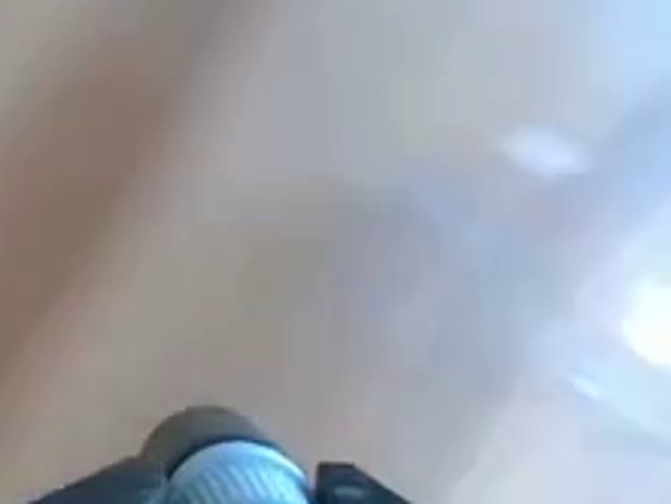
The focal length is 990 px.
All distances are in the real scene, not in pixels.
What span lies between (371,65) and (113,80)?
0.074 meters

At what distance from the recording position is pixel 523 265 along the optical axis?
0.983 feet

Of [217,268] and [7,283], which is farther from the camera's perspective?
[217,268]

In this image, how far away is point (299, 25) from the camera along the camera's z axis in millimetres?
257

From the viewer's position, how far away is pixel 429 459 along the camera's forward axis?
0.913 ft

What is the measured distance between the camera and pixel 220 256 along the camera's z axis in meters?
0.241

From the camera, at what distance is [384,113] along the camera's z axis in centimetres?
27.2

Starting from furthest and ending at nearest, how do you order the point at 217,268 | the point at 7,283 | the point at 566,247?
1. the point at 566,247
2. the point at 217,268
3. the point at 7,283

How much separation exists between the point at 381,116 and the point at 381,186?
18 mm

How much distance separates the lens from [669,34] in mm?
337

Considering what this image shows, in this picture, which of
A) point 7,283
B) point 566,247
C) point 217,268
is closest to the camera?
point 7,283

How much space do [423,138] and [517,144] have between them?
0.112 ft

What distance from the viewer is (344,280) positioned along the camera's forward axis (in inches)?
10.34

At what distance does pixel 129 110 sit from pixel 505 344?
0.131 meters

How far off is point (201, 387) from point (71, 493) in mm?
148

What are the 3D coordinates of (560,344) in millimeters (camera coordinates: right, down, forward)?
(65, 28, 308)

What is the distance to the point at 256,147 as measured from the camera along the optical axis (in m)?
0.248

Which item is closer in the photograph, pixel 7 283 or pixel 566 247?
pixel 7 283

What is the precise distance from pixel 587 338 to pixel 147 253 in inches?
5.83

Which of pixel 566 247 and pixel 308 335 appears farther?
pixel 566 247

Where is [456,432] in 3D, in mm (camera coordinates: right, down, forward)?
(33, 51, 284)

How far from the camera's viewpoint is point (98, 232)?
223 mm

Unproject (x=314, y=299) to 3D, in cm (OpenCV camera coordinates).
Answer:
(-0.6, 1.2, 25.7)
